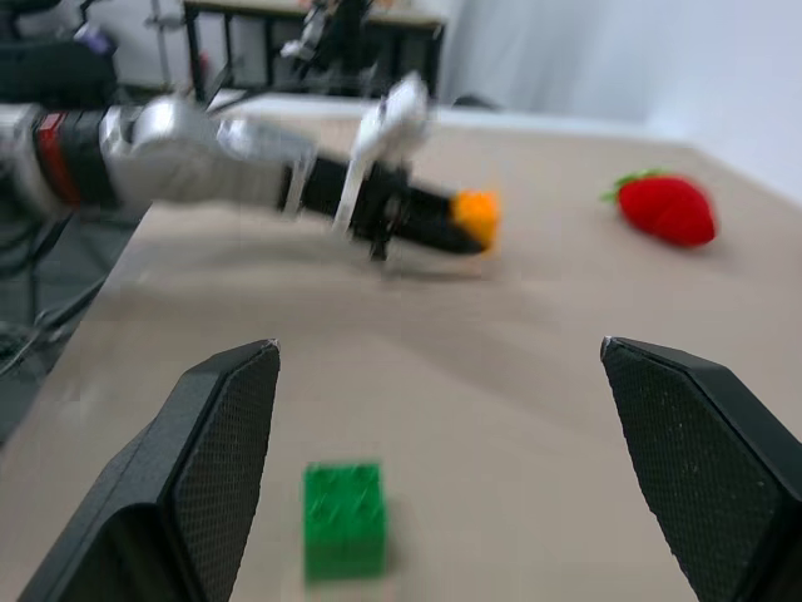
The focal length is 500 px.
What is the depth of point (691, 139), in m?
0.790
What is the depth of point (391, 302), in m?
0.352
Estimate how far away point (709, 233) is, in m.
0.461
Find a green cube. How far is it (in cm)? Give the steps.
Location: (343, 538)
Endpoints: (303, 523), (386, 523)
Apparent span = 386 − 303 = 83 px
True span ≈ 3.0 cm
Distance = focal length × true span / apparent span = 500 × 3.0 / 83 = 18.1 cm
